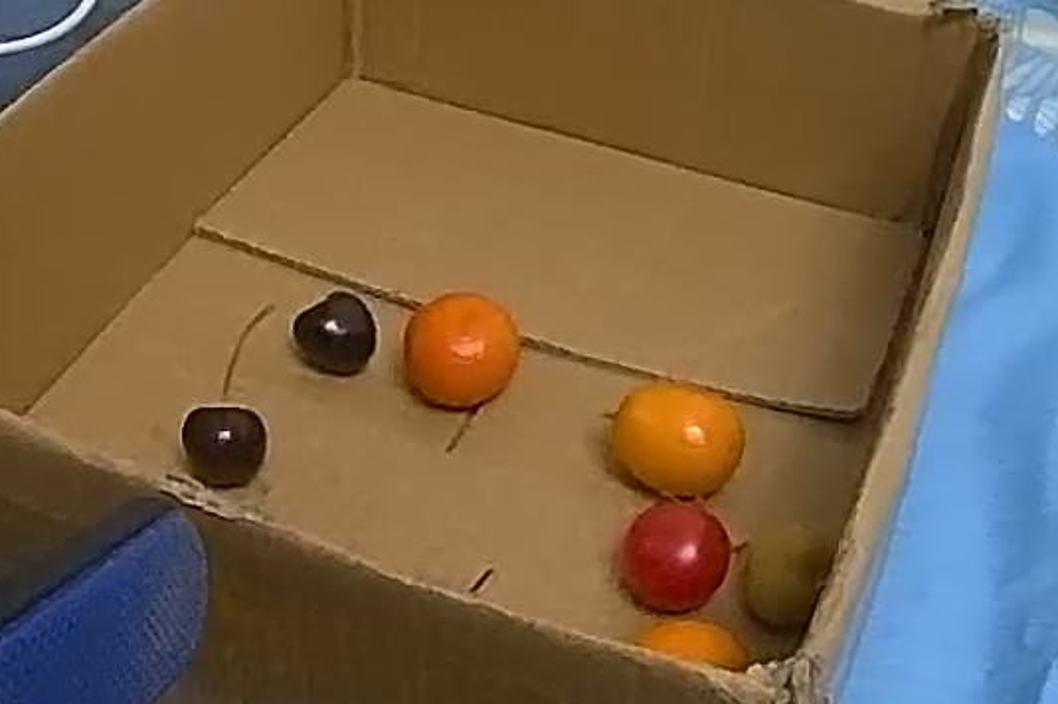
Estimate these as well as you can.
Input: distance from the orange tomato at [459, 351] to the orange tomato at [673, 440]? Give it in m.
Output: ~0.079m
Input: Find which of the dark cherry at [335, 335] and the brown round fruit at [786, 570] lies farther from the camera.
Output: The dark cherry
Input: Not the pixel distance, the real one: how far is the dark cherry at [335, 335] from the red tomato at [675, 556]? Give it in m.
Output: ~0.145m
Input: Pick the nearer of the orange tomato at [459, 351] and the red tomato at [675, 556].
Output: The red tomato
